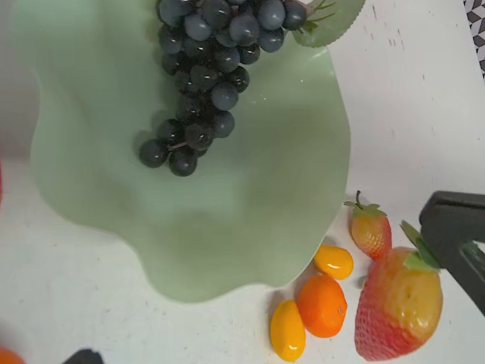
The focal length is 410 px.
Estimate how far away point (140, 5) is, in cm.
26.8
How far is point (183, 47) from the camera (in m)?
0.266
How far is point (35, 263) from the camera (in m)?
0.216
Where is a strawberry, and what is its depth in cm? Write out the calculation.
Location: (400, 307)
Edges: (381, 359), (423, 244)
Span in pixels = √((423 - 381)² + (359 - 244)²) = 122 px
Actual span ≈ 5.3 cm
Depth = focal length · actual span / span in pixels = 410 · 5.3 / 122 = 17.8 cm
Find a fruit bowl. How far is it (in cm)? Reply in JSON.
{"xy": [229, 228], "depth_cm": 27.7}
